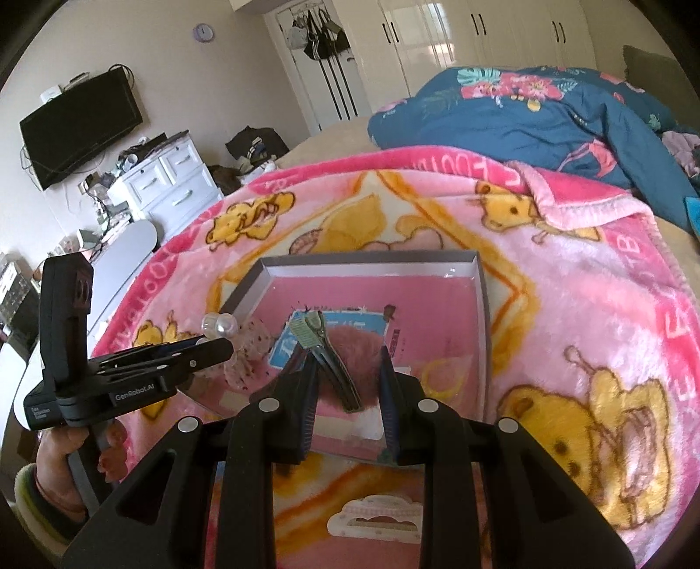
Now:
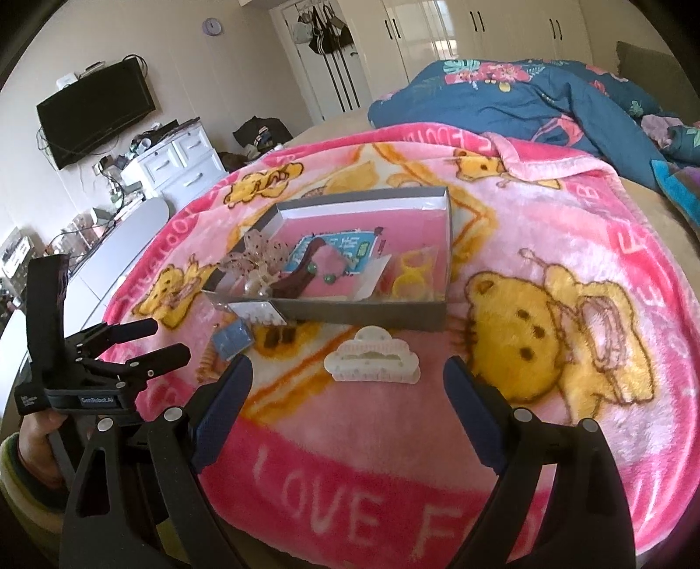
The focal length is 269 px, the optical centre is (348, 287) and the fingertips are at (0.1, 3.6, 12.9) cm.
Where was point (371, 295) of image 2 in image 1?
[384, 435]
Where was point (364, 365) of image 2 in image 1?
[374, 534]
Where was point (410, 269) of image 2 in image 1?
[434, 394]
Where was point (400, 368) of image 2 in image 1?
[416, 539]
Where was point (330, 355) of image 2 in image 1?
[336, 516]
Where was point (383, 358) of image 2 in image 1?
[397, 527]
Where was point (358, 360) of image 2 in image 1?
[367, 529]
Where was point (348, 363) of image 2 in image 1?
[356, 530]
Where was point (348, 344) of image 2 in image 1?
[356, 506]
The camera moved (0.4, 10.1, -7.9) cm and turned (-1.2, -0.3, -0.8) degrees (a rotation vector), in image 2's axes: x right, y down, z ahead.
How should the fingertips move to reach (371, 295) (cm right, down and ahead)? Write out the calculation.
Match in image 1: (384, 435)
Lens distortion: too large to triangulate
Depth by eye ≈ 25.8 cm
Right of the camera = (x - centre x) * depth / focal length = (371 - 348) * 25.8 / 269 = 2.2 cm
Down from the camera = (y - centre y) * depth / focal length = (295 - 287) * 25.8 / 269 = 0.8 cm
From the fingertips = (right, down, depth) - fingertips = (2.2, 0.8, 25.8) - (0.1, 3.6, 12.9) = (2.1, -2.8, 12.9) cm
Would closing now pinch that exact spot? no
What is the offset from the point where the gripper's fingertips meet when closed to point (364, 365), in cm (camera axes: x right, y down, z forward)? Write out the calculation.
Match in image 1: (374, 534)
Lens distortion: too large to triangulate
Depth by eye ≈ 20.3 cm
Right of the camera = (x - centre x) * depth / focal length = (364 - 348) * 20.3 / 269 = 1.2 cm
Down from the camera = (y - centre y) * depth / focal length = (365 - 287) * 20.3 / 269 = 5.9 cm
From the fingertips = (right, down, depth) - fingertips = (1.2, 5.9, 20.3) - (0.1, 3.6, 12.9) = (1.1, 2.3, 7.4) cm
Would closing now pinch that exact spot? no
